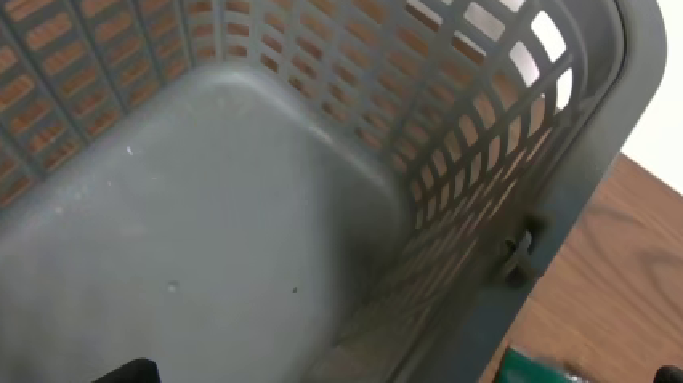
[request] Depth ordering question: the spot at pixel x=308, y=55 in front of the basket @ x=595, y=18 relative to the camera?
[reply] No.
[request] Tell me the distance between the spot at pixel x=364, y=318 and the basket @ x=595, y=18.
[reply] 0.239 m.
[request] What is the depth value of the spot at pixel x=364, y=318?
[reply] 0.364 m.
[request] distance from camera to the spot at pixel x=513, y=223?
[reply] 0.170 m.
